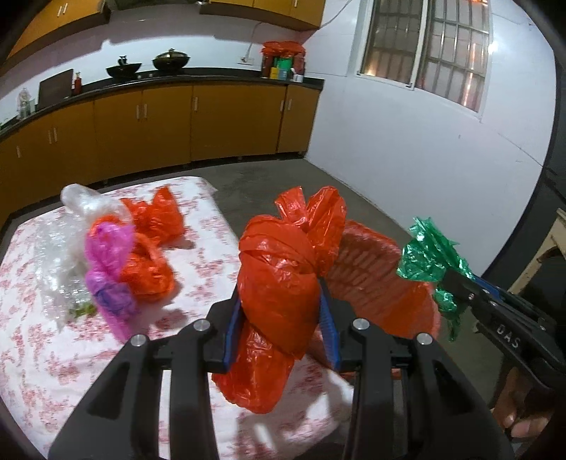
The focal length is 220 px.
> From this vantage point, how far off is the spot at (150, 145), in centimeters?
About 129.3 cm
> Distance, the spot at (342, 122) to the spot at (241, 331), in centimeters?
About 191.9 cm
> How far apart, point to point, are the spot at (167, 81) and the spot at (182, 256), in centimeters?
About 147.3 cm
